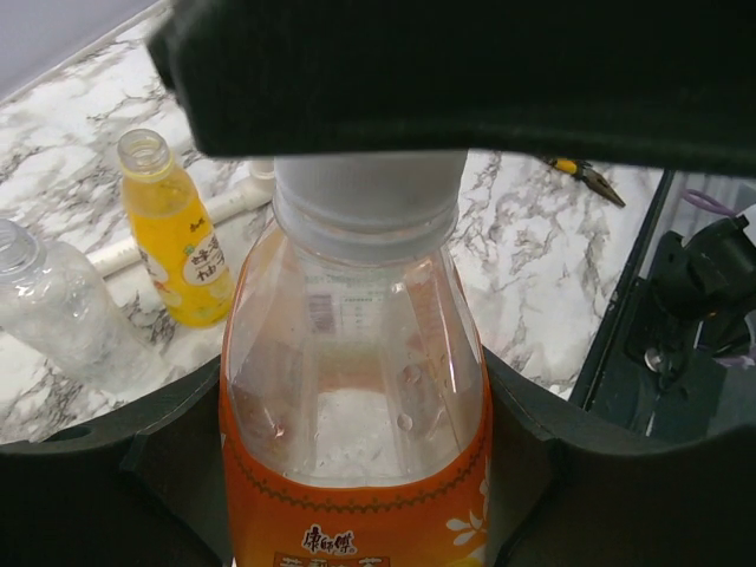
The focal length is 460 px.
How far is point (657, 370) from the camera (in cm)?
50.6
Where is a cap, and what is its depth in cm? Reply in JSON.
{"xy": [360, 207], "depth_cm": 7.7}
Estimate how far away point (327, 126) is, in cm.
4.2
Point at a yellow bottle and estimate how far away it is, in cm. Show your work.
Position in the image: (171, 227)
Edge pixels: (137, 241), (207, 214)
Apparent size = √((207 - 137)² + (241 - 214)²) = 75 px
Actual size ≈ 5.2 cm
Depth = focal length × actual size / apparent size = 460 × 5.2 / 75 = 31.9 cm
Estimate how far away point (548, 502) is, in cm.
6.6
